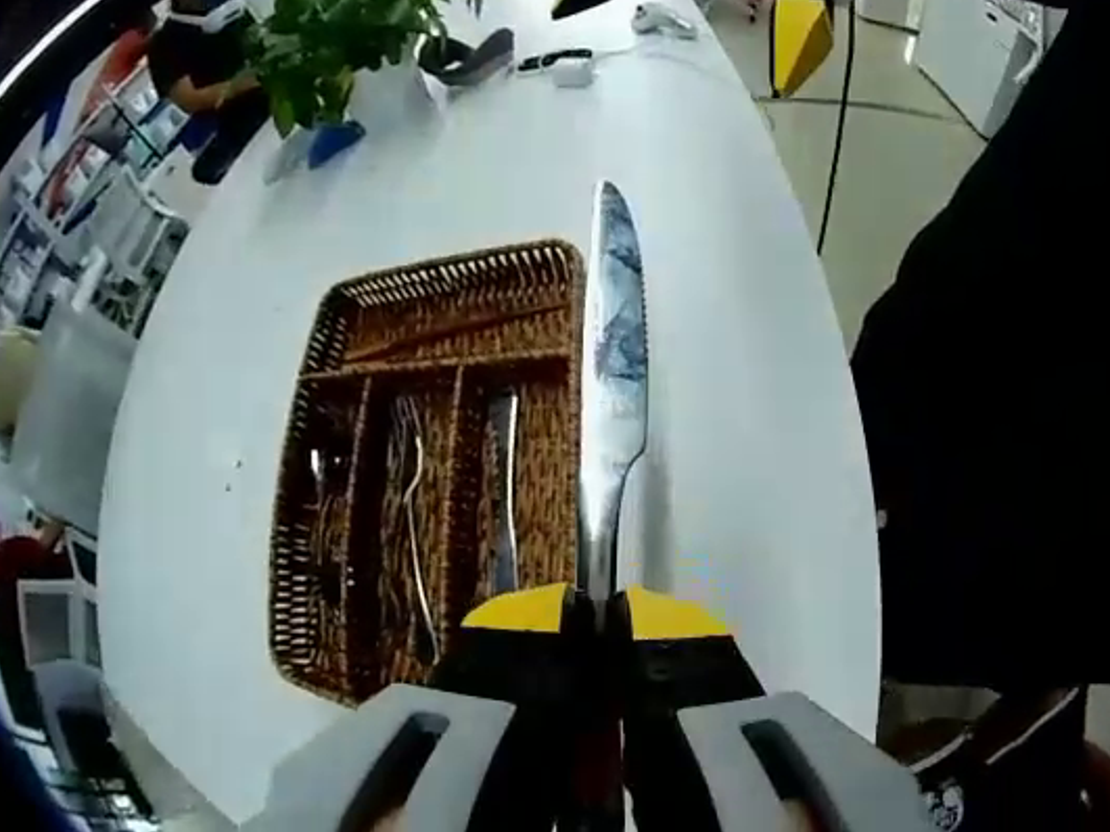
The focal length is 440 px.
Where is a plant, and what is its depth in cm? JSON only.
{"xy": [358, 34], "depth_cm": 37.8}
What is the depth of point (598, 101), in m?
0.494
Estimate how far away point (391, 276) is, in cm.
35.3
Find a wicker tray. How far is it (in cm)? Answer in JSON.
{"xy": [442, 333], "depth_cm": 36.7}
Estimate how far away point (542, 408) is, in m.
0.322
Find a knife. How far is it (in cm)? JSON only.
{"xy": [613, 362], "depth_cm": 13.1}
